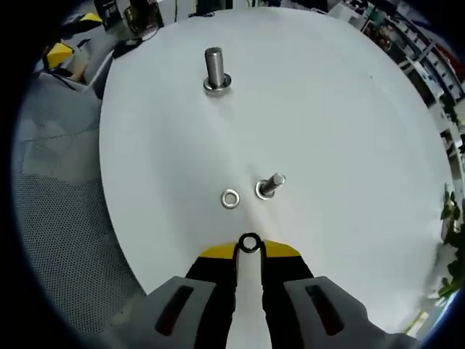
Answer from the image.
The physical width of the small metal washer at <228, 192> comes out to 0.7 inches.
